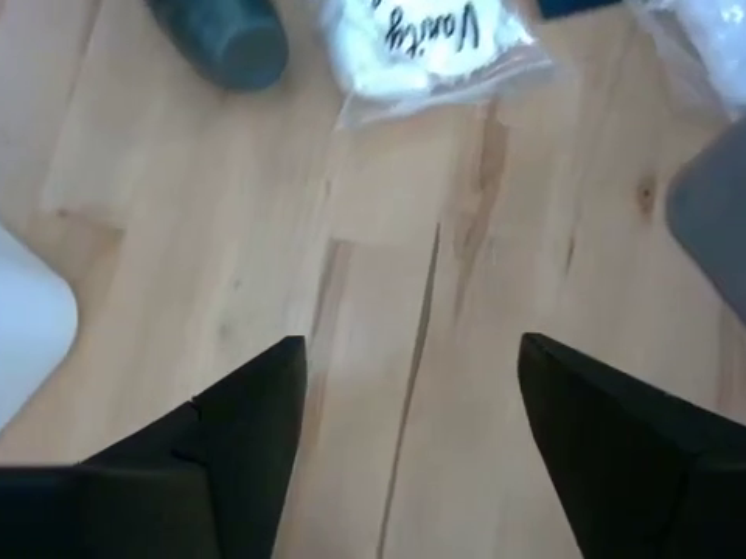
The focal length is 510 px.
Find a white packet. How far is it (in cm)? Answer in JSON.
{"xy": [425, 53], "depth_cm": 20.3}
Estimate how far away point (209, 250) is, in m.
0.22
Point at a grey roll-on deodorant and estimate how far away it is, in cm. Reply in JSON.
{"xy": [227, 31], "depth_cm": 18.8}
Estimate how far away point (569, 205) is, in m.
0.21
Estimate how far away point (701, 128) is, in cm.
21.8
